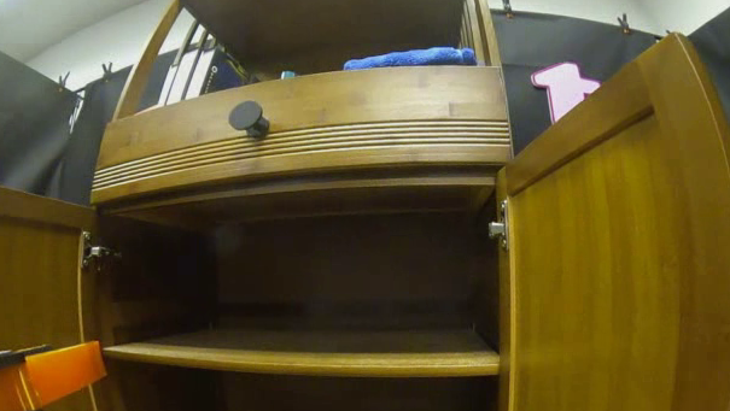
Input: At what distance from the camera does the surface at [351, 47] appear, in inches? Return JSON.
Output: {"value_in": 38.0}
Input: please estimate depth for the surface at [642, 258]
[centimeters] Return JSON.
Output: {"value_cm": 15.1}
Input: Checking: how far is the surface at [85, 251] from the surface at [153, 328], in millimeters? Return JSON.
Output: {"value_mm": 218}
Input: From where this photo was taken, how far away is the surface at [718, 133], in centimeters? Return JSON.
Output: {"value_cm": 10.0}
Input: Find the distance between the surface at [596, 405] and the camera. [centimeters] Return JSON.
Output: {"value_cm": 16.9}
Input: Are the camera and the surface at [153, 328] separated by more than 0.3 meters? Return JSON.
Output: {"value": true}
